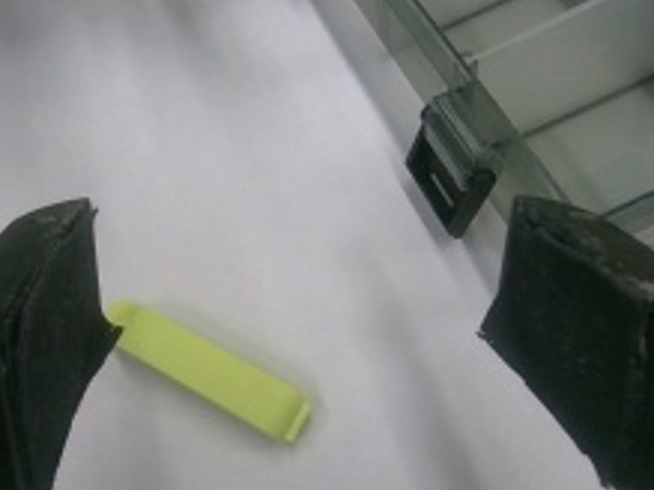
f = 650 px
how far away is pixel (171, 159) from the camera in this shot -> 20.9 centimetres
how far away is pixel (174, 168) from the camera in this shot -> 20.7 centimetres
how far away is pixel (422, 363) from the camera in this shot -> 16.6 centimetres
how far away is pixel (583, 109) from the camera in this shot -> 19.2 centimetres
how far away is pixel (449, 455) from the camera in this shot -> 15.5 centimetres
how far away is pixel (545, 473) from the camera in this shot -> 15.0 centimetres
